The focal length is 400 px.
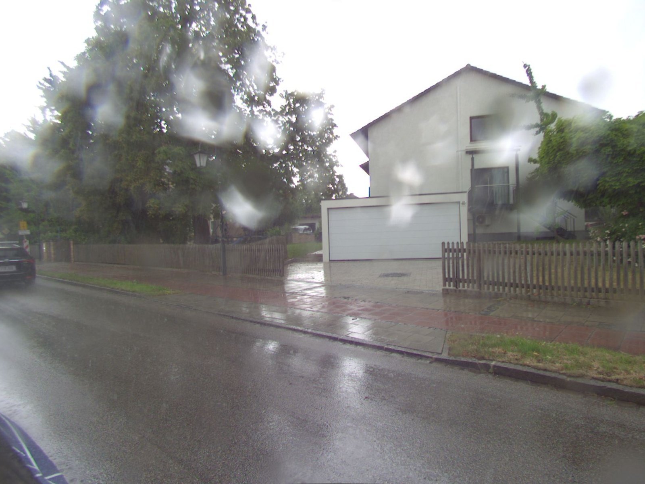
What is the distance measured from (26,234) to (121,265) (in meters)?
16.1

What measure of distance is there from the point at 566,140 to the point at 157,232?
20.5 meters

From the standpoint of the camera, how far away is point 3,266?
1272cm

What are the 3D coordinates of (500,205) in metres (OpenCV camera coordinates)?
(8.77, -1.77, 19.39)

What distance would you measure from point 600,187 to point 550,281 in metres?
4.01

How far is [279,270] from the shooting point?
12419 mm

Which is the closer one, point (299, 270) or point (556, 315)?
point (556, 315)

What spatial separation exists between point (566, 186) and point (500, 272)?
524 centimetres

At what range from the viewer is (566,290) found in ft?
23.6

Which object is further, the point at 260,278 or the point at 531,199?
the point at 531,199

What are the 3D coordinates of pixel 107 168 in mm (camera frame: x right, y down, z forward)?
(-10726, -3569, 20542)

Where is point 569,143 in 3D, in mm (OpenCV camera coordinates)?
(6429, -2493, 10186)

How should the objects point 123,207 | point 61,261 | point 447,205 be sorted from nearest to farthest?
1. point 447,205
2. point 123,207
3. point 61,261

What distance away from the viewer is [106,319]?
813 cm

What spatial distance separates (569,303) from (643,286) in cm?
114

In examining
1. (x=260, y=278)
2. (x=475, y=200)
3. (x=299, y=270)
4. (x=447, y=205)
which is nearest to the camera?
(x=260, y=278)

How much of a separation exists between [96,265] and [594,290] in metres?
23.2

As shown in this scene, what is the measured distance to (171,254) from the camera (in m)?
17.1

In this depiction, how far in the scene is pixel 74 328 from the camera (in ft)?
23.9

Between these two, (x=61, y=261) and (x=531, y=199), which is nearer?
(x=531, y=199)

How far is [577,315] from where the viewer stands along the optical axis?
22.0 ft

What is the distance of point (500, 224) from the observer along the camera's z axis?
21.0 m

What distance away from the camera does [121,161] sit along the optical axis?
19.7m
